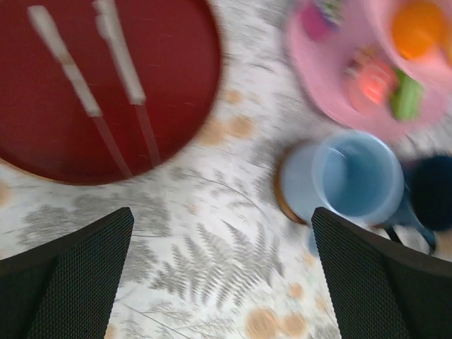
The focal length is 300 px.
Query: Is it true that the light-blue cup at [342, 173] is anywhere but the right half of the image?
Result: no
Query: If a tool sits on the right side of the light-blue cup at [342, 173] in the camera's view and pushes it sideways, will the light-blue cup at [342, 173] move away from the gripper?
Result: no
Query: To set a cup down as far from the dark-blue cup at [435, 204] as possible, which side of the image should it go on, left or right?
Result: left
